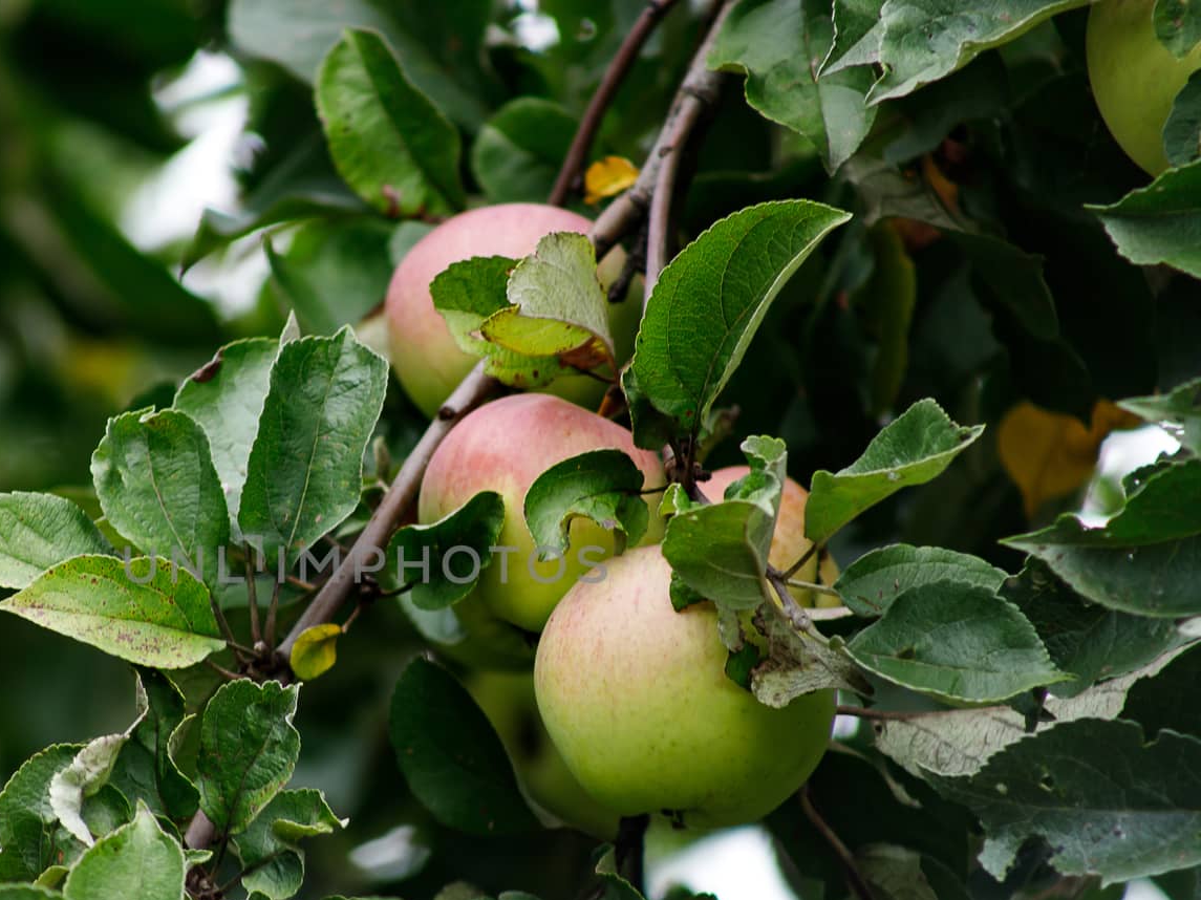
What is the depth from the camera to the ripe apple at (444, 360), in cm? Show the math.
Edge pixels: (400, 385), (602, 387)
Real size parallel to the image plane ≈ 4.8 cm
Apparent size = √((602 − 400)² + (387 − 385)²) = 202 px
Focal length ≈ 12490 px
Depth = focal length × real size ÷ apparent size = 12490 × 4.8 ÷ 202 = 296.8 cm
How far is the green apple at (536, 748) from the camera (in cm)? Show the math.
Edge pixels: (489, 671), (593, 837)
Real size parallel to the image plane ≈ 4.8 cm
Apparent size = √((593 − 489)² + (837 − 671)²) = 196 px
Depth = focal length × real size ÷ apparent size = 12490 × 4.8 ÷ 196 = 305.9 cm
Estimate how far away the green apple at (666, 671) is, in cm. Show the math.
Edge pixels: (551, 613), (781, 803)
Real size parallel to the image plane ≈ 6.9 cm
Apparent size = √((781 − 551)² + (803 − 613)²) = 298 px
Depth = focal length × real size ÷ apparent size = 12490 × 6.9 ÷ 298 = 289.2 cm
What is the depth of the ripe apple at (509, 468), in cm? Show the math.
Edge pixels: (652, 451), (496, 613)
Real size parallel to the image plane ≈ 5.3 cm
Apparent size = √((652 − 496)² + (613 − 451)²) = 225 px
Depth = focal length × real size ÷ apparent size = 12490 × 5.3 ÷ 225 = 294.2 cm
